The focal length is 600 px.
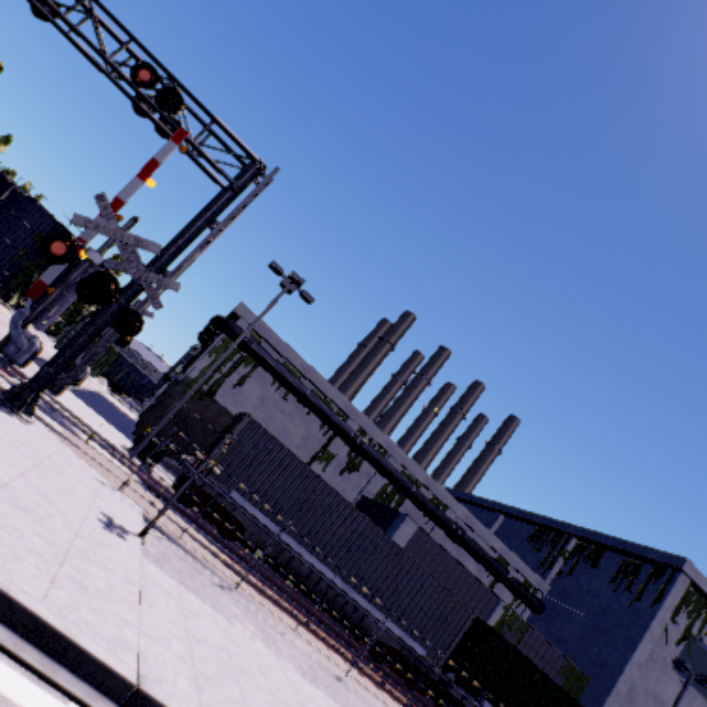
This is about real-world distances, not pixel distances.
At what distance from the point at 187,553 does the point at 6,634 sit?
1062cm

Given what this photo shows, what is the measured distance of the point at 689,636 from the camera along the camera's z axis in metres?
37.6

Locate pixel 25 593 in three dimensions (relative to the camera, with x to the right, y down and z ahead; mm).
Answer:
(-3251, 2383, 5898)

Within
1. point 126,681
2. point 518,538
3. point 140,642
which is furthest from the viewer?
point 518,538

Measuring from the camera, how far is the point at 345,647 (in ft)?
66.3

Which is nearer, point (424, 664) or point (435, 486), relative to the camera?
point (424, 664)

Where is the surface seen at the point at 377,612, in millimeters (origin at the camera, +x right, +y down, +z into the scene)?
(887, 9905, 22775)

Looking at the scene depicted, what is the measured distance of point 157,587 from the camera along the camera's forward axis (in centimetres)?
979

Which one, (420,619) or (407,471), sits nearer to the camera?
(420,619)

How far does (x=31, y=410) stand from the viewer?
1438 cm

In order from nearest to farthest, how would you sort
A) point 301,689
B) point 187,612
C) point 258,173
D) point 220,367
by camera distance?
1. point 187,612
2. point 301,689
3. point 258,173
4. point 220,367

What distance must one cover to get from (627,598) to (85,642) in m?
41.5

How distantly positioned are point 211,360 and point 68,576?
1254 inches

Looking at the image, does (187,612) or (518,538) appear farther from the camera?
(518,538)

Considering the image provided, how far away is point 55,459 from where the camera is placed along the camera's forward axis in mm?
12878

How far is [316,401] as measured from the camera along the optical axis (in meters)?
39.5

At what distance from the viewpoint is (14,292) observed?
3027 inches

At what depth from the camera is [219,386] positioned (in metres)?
39.0

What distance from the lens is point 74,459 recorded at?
14.6m

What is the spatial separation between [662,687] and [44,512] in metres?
40.8

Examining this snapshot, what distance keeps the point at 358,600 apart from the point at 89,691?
1812cm

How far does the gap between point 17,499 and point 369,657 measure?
18.1m

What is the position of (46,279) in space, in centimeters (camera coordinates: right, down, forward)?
(-680, -162, 1330)
